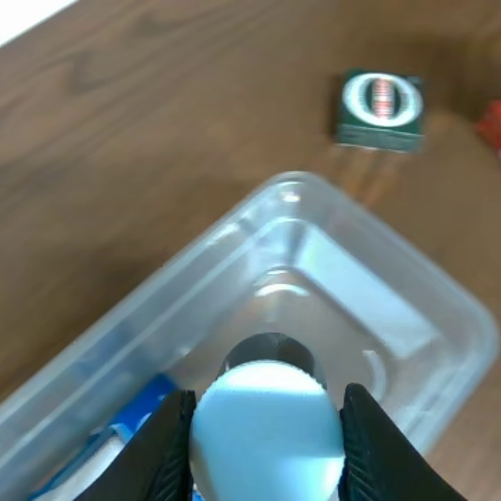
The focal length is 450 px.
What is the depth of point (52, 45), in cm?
41.0
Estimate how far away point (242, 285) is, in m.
0.299
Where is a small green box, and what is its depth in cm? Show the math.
Position in the image: (380, 102)
Endpoints: (340, 105), (422, 115)
Size in pixels = sqrt((422 - 340)^2 + (115 - 105)^2) = 83 px
Real size ≈ 6.3 cm
Distance = focal length * real size / size in pixels = 450 * 6.3 / 83 = 34.2 cm
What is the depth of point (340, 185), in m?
0.348
